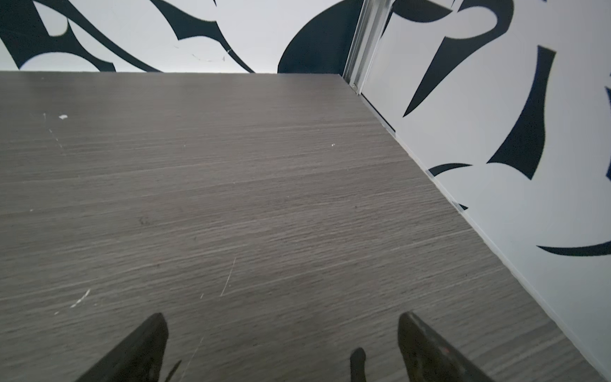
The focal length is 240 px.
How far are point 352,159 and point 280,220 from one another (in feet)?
0.42

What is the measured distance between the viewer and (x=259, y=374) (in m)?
0.14

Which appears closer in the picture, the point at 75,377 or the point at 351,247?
the point at 75,377

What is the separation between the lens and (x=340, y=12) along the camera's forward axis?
1.332ft

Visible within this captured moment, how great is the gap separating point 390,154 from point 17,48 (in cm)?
52.2

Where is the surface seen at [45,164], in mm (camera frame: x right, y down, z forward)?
(-244, -24, 207)

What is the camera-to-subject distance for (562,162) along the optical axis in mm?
226

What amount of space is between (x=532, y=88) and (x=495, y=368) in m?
0.23

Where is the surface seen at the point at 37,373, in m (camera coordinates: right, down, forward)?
(-0.144, 0.091, 0.120)

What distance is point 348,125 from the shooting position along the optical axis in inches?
13.41

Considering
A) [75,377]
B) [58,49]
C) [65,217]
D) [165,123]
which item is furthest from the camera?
[58,49]

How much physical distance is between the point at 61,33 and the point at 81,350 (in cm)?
39.7

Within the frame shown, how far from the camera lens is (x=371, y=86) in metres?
0.46

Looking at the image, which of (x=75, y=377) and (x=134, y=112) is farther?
(x=134, y=112)

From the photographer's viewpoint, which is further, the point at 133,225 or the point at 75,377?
the point at 133,225

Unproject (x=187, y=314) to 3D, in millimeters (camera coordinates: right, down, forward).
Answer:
(-77, 74, 150)

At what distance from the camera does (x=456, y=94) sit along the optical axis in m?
0.31

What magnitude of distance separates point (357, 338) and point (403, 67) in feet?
1.22

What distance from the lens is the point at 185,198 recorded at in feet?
0.68

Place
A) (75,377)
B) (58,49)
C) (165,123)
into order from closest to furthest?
(75,377) < (165,123) < (58,49)

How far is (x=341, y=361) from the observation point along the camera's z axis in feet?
0.49

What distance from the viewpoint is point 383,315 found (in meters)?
0.17

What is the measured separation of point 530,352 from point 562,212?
12.9 cm
